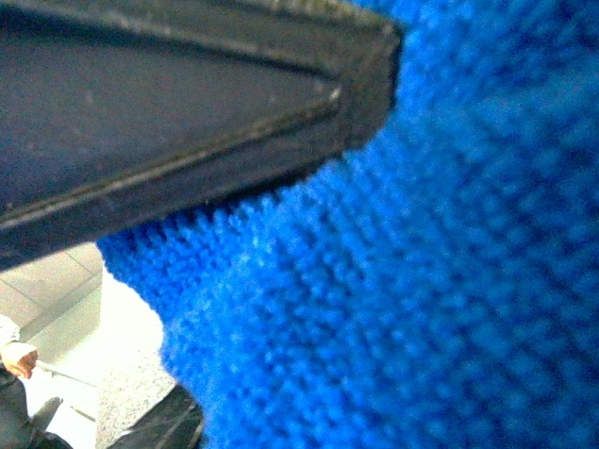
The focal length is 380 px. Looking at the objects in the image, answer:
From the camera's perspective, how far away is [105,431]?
457 mm

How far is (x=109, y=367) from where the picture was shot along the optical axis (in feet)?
1.79

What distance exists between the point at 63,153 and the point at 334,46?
0.143 ft

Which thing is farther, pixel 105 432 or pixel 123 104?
pixel 105 432

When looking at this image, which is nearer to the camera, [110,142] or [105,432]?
[110,142]

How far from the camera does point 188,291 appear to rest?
71mm

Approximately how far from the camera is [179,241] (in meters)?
0.07

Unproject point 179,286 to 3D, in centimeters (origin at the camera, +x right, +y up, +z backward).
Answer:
(-2.3, -1.2, -7.1)

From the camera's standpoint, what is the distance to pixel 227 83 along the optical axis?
0.06m

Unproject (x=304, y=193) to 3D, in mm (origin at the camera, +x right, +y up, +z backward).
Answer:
(1, 5, -61)

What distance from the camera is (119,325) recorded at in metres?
0.61

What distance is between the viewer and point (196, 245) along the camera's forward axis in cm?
6.7

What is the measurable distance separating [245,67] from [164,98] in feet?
0.04

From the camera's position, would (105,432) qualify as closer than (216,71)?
No

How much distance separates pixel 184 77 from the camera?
0.06 m

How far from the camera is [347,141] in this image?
0.06m

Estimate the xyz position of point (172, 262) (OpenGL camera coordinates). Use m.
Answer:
(-0.023, -0.007, -0.069)

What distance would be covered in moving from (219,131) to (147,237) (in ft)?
0.08

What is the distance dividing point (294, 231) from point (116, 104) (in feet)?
0.11

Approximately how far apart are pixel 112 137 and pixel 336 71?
3.5cm
